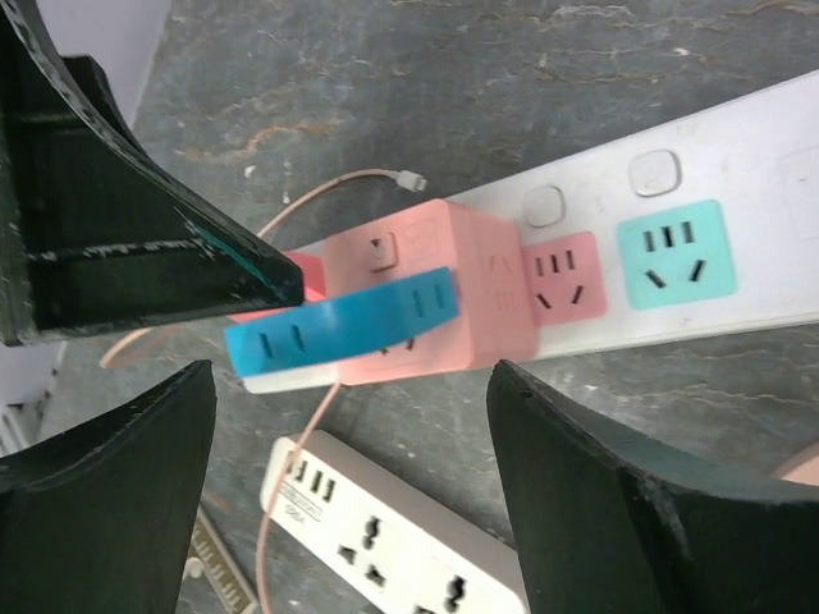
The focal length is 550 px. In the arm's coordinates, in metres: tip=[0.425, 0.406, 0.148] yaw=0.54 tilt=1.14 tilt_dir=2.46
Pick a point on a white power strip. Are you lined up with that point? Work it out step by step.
White power strip: at (413, 557)
Spot straight below the gripper: (350, 370)
Error right in the image ~ -0.048 m, ignoring height (the point only appears right of the landing spot because of the viewpoint)
Error up in the image ~ -0.082 m
Image right, in the arm's axes = (cos(yaw), sin(yaw)) = (cos(0.54), sin(0.54)) = (0.858, 0.514)
Image up, in the arm's axes = (-sin(yaw), cos(yaw)) = (-0.514, 0.858)
Move = error right * image right + error up * image up = -0.048 * (0.858, 0.514) + (-0.082) * (-0.514, 0.858) = (0.001, -0.095) m
New position = tip + move = (0.425, 0.406) + (0.001, -0.095) = (0.426, 0.311) m
Length of the move = sqrt(0.001**2 + (-0.095)**2) = 0.095 m
Lined up (within 0.02 m)? 0.095 >= 0.02, so no
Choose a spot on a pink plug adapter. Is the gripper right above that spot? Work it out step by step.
Pink plug adapter: at (437, 236)
Spot straight below the gripper: (350, 370)
Error right in the image ~ 0.003 m
Error up in the image ~ 0.047 m
Image right, in the arm's axes = (cos(yaw), sin(yaw)) = (cos(0.54), sin(0.54)) = (0.858, 0.514)
Image up, in the arm's axes = (-sin(yaw), cos(yaw)) = (-0.514, 0.858)
Move = error right * image right + error up * image up = 0.003 * (0.858, 0.514) + 0.047 * (-0.514, 0.858) = (-0.022, 0.042) m
New position = tip + move = (0.425, 0.406) + (-0.022, 0.042) = (0.403, 0.448) m
Length of the move = sqrt((-0.022)**2 + 0.042**2) = 0.047 m
Lined up (within 0.02 m)? 0.047 >= 0.02, so no
